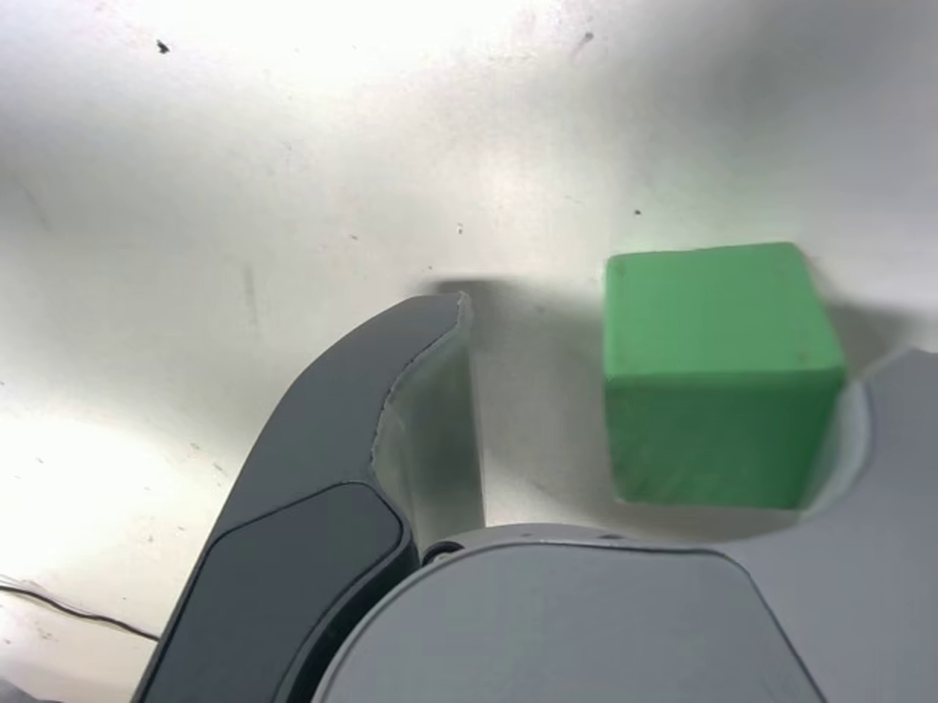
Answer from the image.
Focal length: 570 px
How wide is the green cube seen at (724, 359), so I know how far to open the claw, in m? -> Maybe 0.036 m.
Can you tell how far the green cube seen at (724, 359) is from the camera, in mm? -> About 95 mm from the camera.
